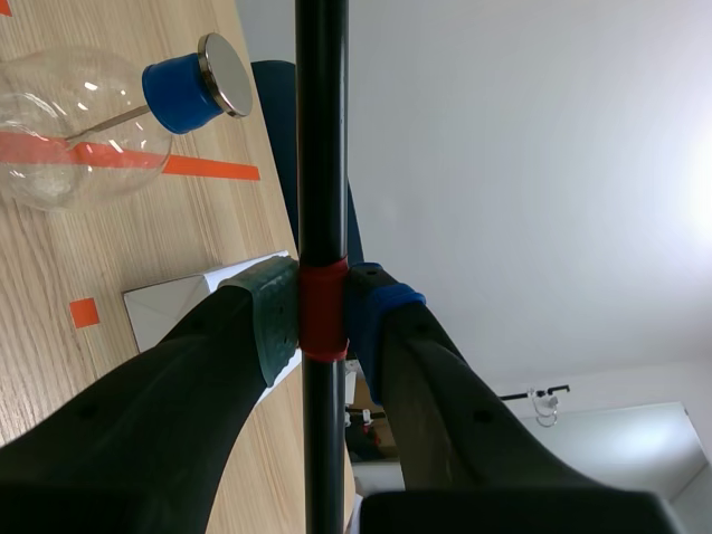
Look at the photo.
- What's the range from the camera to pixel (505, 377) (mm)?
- 2560 millimeters.
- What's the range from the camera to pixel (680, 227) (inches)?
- 65.0 inches.
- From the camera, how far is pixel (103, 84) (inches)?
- 9.4 inches.
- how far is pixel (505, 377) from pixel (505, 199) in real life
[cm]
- 136.2 centimeters.
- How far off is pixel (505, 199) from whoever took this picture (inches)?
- 62.6 inches.
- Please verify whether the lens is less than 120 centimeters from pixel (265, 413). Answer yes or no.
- Yes.
